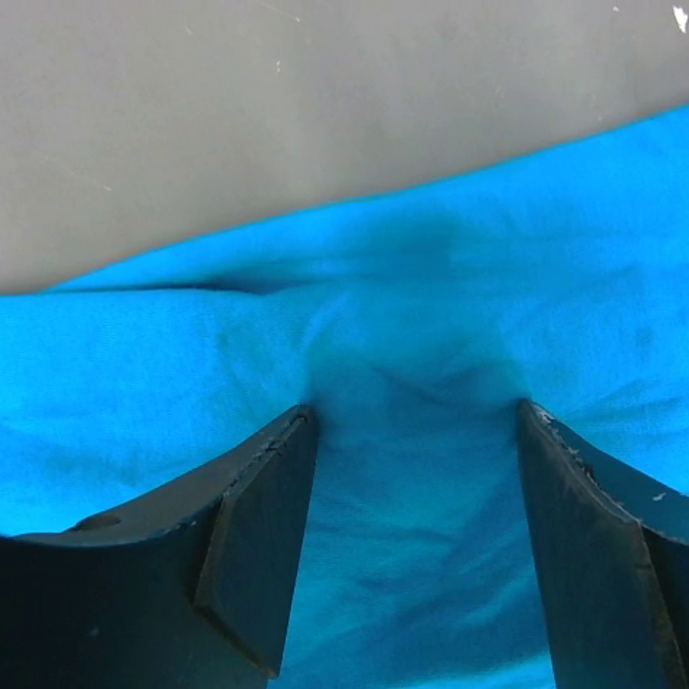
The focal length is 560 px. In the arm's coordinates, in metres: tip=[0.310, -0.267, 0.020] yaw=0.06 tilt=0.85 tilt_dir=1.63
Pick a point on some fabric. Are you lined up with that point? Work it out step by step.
Fabric: pixel (650, 279)
Where the gripper would land if lowered straight down: (414, 416)
Error right in the image ≈ 0.057 m
Error up in the image ≈ 0.035 m
Image right, in the arm's axes = (cos(yaw), sin(yaw)) = (cos(0.06), sin(0.06)) = (0.998, 0.060)
Image up, in the arm's axes = (-sin(yaw), cos(yaw)) = (-0.060, 0.998)
Move = error right * image right + error up * image up = 0.057 * (0.998, 0.060) + 0.035 * (-0.060, 0.998) = (0.055, 0.038) m
New position = tip + move = (0.310, -0.267) + (0.055, 0.038) = (0.365, -0.229) m
Distance to move = sqrt(0.055^2 + 0.038^2) = 0.067 m
Lined up (within 0.02 m)? 0.067 >= 0.02, so no
